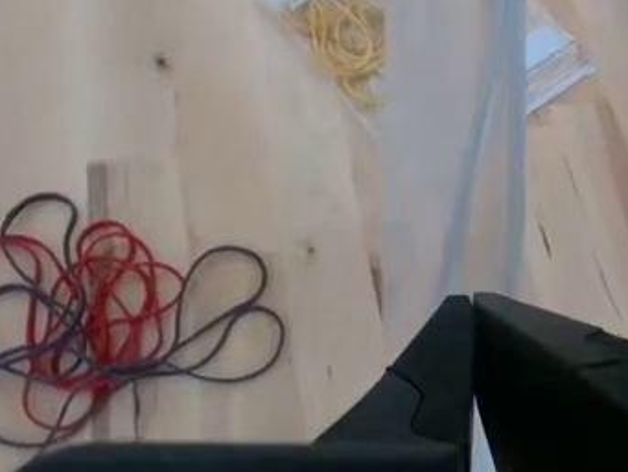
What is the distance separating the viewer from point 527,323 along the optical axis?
0.080 meters

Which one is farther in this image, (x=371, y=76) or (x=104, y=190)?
(x=371, y=76)

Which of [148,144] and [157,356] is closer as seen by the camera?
[157,356]

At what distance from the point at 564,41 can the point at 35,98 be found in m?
0.311

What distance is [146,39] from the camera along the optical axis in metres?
0.343

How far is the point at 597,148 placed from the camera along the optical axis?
13.38 inches

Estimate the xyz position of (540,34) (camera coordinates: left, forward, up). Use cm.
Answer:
(-14.7, 36.6, 13.2)

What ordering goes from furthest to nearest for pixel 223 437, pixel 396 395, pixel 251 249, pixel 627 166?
pixel 627 166 → pixel 251 249 → pixel 223 437 → pixel 396 395

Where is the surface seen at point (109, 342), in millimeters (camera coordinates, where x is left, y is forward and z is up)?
(88, 282, -46)

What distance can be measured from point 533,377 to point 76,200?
0.906ft

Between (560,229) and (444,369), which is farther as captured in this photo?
(560,229)

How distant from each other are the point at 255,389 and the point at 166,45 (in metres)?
0.193

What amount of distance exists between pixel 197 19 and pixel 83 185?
11.6cm

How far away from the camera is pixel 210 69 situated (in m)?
0.339

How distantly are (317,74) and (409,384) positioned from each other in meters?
0.294

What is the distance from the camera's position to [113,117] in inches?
12.77

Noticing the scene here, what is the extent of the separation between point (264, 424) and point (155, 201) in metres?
0.120

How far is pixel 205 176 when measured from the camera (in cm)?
31.6

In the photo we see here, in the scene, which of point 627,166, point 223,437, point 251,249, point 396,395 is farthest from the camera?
point 627,166

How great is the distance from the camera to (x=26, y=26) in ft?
1.116

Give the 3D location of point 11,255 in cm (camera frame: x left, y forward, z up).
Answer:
(13.4, 29.5, -0.8)

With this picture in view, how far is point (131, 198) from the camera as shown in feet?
1.015

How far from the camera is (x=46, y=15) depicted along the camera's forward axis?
0.344 metres
